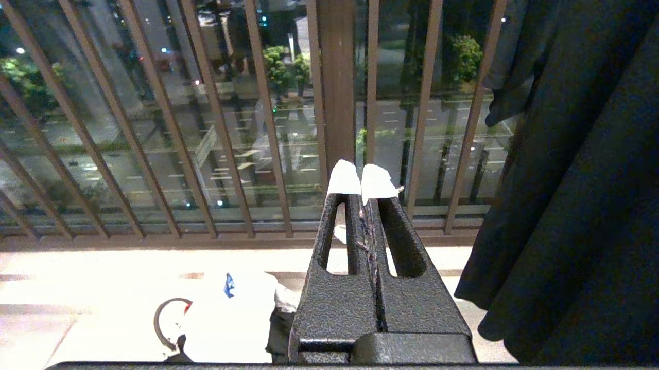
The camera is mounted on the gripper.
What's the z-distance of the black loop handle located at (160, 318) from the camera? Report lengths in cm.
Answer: I'd estimate 87.4 cm.
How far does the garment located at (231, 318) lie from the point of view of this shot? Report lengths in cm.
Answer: Roughly 75.7 cm from the viewpoint.
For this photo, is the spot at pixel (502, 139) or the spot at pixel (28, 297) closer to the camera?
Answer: It looks like the spot at pixel (502, 139) is nearer.
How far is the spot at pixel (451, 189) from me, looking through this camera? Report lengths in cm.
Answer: Its depth is about 94.3 cm.
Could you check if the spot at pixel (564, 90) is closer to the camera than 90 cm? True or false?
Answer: true
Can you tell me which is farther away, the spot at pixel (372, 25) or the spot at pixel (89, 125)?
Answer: I think the spot at pixel (89, 125).
